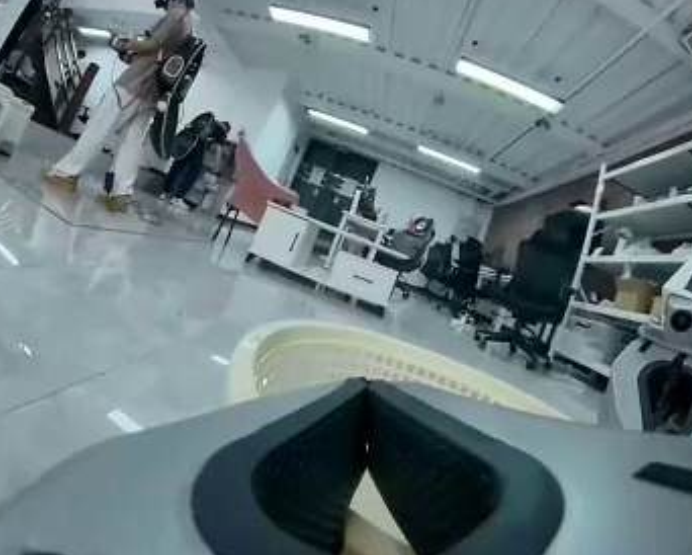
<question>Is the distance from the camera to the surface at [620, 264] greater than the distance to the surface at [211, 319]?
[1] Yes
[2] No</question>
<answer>[1]</answer>
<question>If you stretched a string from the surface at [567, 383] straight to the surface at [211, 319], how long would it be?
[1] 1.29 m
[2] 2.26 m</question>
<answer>[2]</answer>
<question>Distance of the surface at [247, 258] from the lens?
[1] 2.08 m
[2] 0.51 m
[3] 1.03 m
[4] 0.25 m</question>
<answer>[1]</answer>
